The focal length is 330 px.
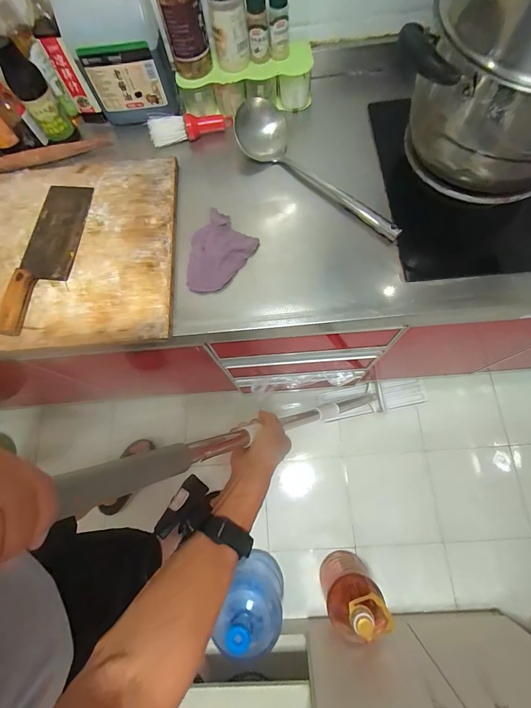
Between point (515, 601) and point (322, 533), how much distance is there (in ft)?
2.074

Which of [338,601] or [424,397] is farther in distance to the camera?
[424,397]

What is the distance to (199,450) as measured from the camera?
385 mm

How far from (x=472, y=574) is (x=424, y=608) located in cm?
19.1

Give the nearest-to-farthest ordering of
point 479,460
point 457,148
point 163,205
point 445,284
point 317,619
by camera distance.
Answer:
point 457,148 < point 445,284 < point 163,205 < point 317,619 < point 479,460

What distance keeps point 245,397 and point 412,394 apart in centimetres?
64.9

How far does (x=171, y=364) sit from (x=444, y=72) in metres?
1.299

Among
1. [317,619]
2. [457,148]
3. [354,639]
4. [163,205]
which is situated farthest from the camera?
[317,619]

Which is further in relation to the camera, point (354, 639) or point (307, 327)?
point (354, 639)

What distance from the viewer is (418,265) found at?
749mm

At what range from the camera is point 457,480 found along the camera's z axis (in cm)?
121.5

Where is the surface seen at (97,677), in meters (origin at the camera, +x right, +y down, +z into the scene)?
(-0.130, 0.250, 0.253)

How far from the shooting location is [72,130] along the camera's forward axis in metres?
0.702

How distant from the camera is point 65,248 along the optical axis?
0.623m

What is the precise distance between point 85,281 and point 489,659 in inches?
48.73

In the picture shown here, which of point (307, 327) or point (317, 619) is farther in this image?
point (317, 619)

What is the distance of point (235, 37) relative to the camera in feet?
1.940

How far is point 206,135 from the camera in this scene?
27.60 inches

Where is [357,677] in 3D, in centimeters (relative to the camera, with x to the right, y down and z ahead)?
(20.2, 70.9, 71.9)

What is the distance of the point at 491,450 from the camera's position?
120.5cm

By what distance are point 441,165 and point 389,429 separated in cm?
92.5

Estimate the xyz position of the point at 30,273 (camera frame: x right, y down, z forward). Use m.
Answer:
(-0.429, -0.146, 0.597)

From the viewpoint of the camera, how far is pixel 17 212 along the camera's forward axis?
664 millimetres
